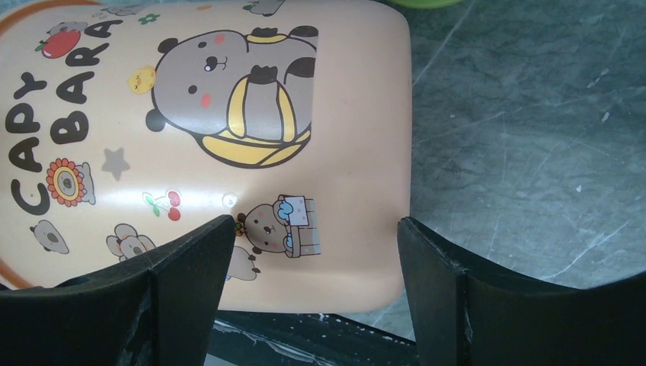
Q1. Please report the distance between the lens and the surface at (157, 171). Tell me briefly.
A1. 0.153 meters.

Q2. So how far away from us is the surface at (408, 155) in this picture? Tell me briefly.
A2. Somewhere near 0.151 meters.

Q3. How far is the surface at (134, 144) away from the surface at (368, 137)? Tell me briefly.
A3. Just about 0.109 meters.

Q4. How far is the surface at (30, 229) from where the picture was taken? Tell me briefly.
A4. Roughly 0.173 meters from the viewpoint.

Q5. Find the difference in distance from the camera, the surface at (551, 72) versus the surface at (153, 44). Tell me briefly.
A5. Something like 0.130 meters.

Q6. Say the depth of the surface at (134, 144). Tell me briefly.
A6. Approximately 0.154 meters.

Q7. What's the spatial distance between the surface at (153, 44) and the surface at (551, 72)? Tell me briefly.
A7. Looks like 0.319 meters.

